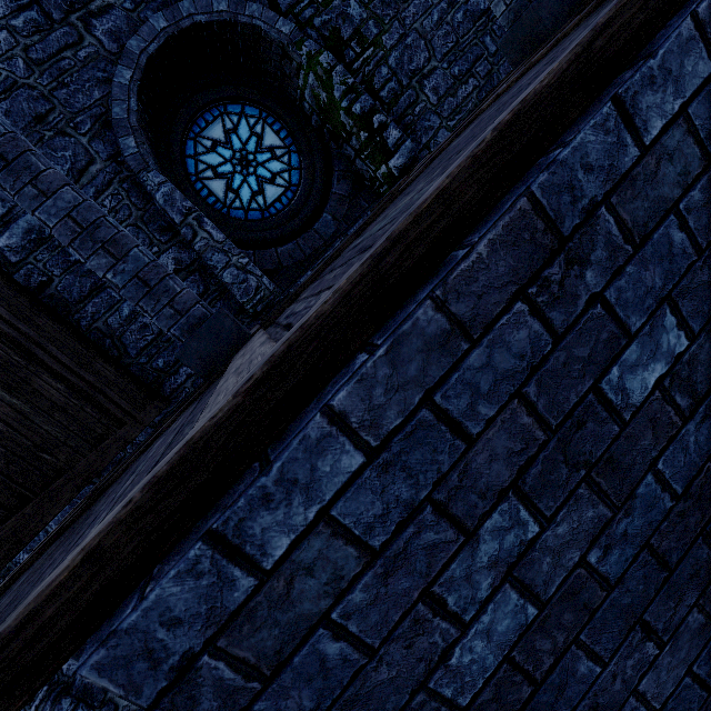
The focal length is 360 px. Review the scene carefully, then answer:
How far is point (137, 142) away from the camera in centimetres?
500

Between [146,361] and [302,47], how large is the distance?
5.34 m

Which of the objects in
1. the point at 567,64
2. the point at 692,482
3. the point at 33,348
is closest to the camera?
the point at 567,64

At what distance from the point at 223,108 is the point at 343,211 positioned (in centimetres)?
274

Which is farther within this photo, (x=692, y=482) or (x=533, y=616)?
(x=692, y=482)

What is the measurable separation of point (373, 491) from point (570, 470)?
61 centimetres

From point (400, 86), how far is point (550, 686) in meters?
7.45

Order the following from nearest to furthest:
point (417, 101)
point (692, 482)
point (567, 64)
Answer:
point (567, 64) < point (692, 482) < point (417, 101)

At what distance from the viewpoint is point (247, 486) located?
79 centimetres

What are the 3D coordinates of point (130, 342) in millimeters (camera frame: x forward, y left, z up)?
(5301, 3354, 190)

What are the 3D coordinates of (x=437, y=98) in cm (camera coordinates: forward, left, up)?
(622, -143, 450)

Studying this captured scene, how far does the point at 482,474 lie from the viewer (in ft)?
3.14

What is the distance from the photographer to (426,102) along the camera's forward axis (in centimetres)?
617

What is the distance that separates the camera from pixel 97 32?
484 centimetres

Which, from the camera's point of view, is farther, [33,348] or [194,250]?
[194,250]

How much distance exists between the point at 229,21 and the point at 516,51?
13.6 ft

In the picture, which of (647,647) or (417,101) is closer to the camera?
(647,647)

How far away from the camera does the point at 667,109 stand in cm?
101

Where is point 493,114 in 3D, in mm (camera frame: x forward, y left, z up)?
(1862, -725, 1260)

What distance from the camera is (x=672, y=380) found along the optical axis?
1117 millimetres

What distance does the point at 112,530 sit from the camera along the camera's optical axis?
0.80m

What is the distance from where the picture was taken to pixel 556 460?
1021mm

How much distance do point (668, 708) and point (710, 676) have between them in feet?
0.71
